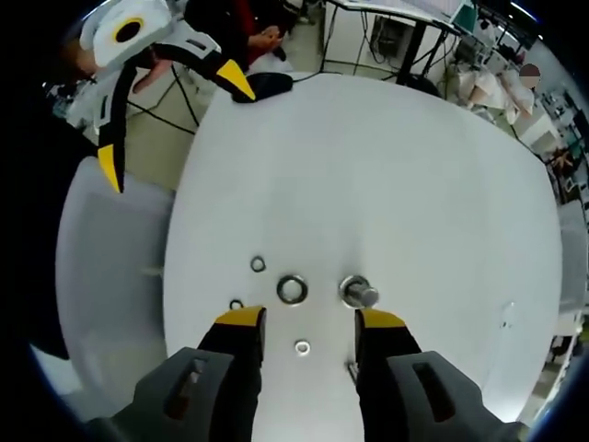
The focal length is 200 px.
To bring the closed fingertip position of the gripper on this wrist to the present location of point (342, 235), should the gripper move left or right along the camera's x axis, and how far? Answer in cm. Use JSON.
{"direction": "right", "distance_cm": 4.4}

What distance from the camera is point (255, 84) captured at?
25.5 centimetres

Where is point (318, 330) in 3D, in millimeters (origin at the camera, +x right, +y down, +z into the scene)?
(20, 118, 197)

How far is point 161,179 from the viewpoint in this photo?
103.8cm

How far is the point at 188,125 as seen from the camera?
3.618 ft

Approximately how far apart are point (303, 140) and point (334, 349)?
10.67 inches

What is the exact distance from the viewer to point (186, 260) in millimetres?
221

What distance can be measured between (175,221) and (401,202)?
12.12 inches

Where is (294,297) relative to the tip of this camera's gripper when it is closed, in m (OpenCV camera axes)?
(-0.012, 0.019, 0.082)

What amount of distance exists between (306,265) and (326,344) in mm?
97

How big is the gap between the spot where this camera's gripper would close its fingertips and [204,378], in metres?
0.089

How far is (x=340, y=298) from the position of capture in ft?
0.671

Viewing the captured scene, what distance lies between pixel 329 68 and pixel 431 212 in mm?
1644

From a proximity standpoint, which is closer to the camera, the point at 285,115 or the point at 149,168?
the point at 285,115

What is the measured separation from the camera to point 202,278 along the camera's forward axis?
215mm

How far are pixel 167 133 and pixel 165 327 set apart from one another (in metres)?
1.505

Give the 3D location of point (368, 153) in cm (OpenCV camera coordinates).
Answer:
(9.3, -9.9, 24.7)

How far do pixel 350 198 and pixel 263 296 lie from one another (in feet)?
0.505

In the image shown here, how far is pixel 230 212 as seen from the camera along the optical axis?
0.233 metres

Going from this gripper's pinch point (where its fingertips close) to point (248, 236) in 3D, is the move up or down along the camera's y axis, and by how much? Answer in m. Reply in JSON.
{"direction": "up", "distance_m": 0.048}

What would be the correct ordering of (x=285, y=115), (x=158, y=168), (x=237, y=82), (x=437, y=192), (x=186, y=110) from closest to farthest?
(x=237, y=82) < (x=437, y=192) < (x=285, y=115) < (x=158, y=168) < (x=186, y=110)

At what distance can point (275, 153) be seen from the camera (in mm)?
250

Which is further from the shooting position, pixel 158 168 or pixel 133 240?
pixel 158 168

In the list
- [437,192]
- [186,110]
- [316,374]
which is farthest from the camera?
[186,110]

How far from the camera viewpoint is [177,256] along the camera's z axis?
222 millimetres

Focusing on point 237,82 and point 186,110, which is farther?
point 186,110

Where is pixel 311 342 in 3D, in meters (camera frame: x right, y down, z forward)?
(0.012, 0.133, 0.194)
